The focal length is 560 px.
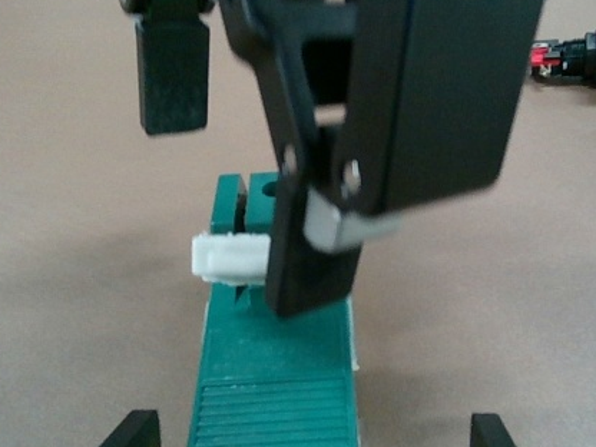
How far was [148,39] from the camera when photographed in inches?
6.91

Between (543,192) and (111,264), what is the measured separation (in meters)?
0.196

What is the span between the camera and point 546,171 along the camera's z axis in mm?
266

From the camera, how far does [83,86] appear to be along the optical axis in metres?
0.356

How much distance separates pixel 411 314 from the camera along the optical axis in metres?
0.204

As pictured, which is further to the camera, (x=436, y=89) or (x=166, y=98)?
(x=166, y=98)

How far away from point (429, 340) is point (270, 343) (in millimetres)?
67

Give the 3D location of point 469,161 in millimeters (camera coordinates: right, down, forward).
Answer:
(34, -12, 108)

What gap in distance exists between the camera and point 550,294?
20.7 cm

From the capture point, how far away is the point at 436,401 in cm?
17.6

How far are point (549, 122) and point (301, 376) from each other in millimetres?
228

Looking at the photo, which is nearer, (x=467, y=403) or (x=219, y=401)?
(x=219, y=401)

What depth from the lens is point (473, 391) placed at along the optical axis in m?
0.178

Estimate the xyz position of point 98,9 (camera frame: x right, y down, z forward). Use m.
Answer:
(-0.156, -0.168, 0.454)

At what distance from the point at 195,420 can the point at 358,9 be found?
0.340 ft

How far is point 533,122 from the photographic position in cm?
30.0

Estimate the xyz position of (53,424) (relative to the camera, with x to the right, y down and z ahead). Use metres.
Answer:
(-0.077, 0.064, 0.182)

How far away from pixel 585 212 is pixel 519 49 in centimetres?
16.7

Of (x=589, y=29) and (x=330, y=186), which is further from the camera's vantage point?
(x=589, y=29)

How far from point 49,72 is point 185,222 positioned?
190 millimetres

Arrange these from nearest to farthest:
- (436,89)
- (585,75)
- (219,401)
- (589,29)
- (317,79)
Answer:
(436,89), (317,79), (219,401), (585,75), (589,29)

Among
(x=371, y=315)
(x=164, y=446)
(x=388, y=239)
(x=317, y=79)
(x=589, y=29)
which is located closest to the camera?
(x=317, y=79)

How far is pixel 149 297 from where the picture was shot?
0.220m
